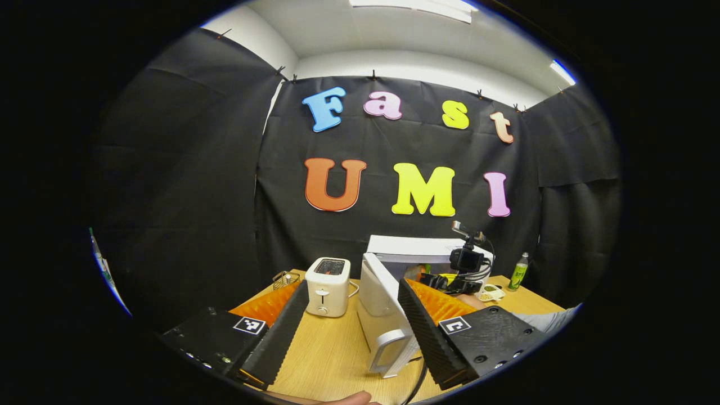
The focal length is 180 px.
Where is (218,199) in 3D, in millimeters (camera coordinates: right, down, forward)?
(-583, -27, 586)

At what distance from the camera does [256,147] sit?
29.22 inches

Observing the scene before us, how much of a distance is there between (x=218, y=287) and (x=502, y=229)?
1473 mm

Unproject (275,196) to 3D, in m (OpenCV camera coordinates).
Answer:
(-0.397, -0.053, 0.803)

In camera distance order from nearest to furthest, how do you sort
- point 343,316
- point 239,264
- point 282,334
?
point 282,334 < point 343,316 < point 239,264

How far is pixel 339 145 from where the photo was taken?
863 mm

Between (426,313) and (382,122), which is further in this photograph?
(382,122)

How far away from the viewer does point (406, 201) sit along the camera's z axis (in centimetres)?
83.9

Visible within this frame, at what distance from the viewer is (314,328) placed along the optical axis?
358 millimetres

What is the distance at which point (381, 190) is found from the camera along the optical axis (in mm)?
847

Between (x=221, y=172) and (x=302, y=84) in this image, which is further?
(x=302, y=84)

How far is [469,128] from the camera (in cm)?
83.0

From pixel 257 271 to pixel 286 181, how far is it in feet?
1.80

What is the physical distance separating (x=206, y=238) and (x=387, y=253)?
0.70 metres

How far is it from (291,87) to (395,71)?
70.0 cm

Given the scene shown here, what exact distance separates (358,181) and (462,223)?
0.58 meters

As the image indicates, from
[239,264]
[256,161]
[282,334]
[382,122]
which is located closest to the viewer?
[282,334]

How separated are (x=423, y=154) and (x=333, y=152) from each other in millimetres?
462

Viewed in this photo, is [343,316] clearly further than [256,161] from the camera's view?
No

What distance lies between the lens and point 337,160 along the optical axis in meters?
0.86

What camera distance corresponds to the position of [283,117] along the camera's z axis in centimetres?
82.6

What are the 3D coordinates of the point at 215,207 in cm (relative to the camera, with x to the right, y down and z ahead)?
(-59.0, 0.7, 57.0)

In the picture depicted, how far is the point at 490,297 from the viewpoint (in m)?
0.47
